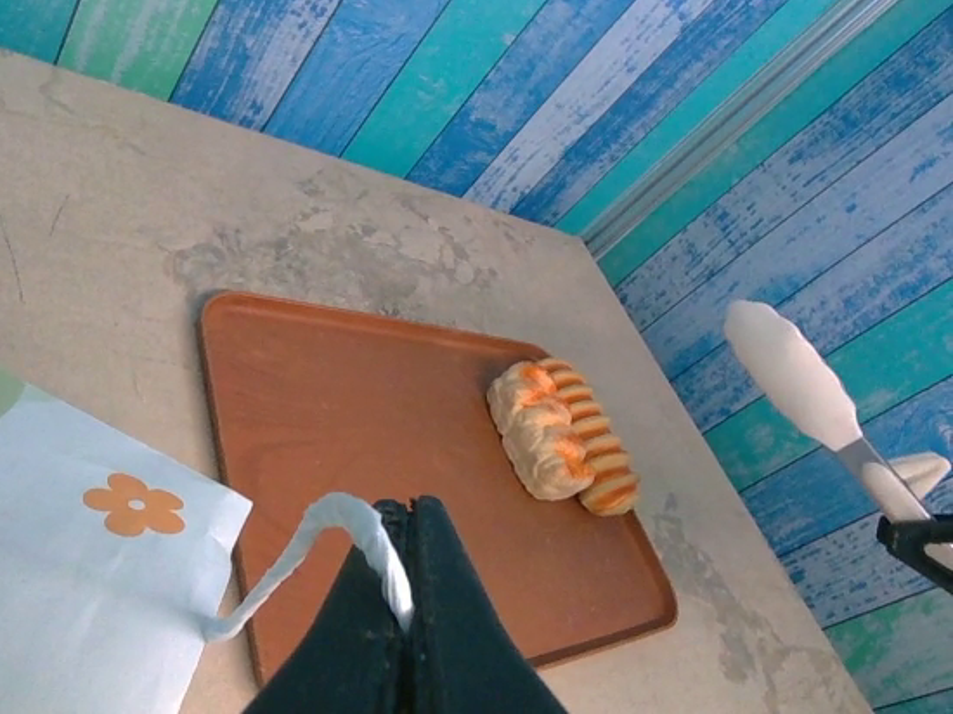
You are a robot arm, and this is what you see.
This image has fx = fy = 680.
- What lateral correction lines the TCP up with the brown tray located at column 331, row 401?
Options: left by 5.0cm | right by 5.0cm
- left by 5.0cm
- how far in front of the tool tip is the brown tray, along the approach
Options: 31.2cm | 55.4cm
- 31.2cm
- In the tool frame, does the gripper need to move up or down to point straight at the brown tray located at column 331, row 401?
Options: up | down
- down
